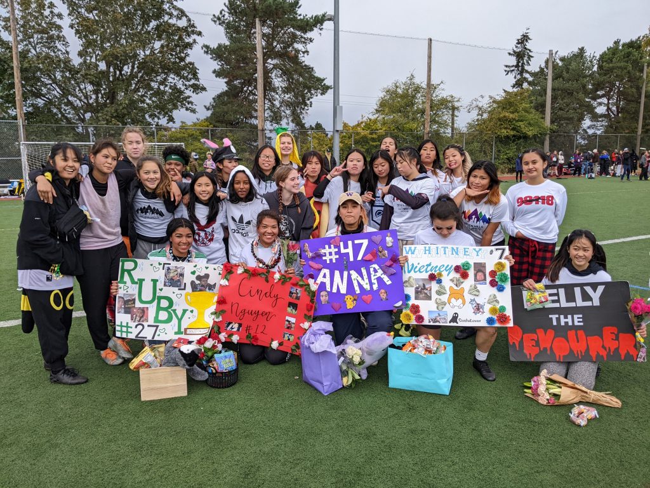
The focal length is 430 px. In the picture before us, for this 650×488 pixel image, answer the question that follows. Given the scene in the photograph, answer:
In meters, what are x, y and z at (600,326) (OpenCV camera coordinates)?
(2.27, 0.68, 3.57)

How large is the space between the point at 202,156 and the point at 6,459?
793 inches

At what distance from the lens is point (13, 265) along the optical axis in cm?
742

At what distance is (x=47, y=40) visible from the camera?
24562 millimetres

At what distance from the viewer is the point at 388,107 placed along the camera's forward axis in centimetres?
3036

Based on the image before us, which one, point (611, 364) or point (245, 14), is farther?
point (245, 14)

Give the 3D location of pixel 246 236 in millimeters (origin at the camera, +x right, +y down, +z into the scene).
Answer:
(-791, -80, 4391)

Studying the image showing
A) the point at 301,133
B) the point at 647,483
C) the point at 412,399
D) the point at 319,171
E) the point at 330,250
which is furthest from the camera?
the point at 301,133

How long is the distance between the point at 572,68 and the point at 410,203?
2266 inches

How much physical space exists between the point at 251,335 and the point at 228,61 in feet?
95.2

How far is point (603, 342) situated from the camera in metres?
3.54

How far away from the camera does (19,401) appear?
3.37m

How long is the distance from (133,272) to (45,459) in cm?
162

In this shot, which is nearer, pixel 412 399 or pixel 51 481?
pixel 51 481

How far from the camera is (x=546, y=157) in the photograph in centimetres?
400

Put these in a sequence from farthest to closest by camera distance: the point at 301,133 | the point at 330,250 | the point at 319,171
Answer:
the point at 301,133 → the point at 319,171 → the point at 330,250

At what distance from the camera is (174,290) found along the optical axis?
13.1 feet

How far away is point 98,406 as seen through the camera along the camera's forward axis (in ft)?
10.9

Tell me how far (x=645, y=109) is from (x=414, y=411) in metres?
56.9

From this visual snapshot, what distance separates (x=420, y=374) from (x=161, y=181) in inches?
112

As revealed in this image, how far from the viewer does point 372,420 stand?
3094 mm

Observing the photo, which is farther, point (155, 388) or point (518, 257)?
point (518, 257)

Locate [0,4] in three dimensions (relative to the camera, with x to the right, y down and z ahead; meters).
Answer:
(-17.58, -12.97, 23.59)
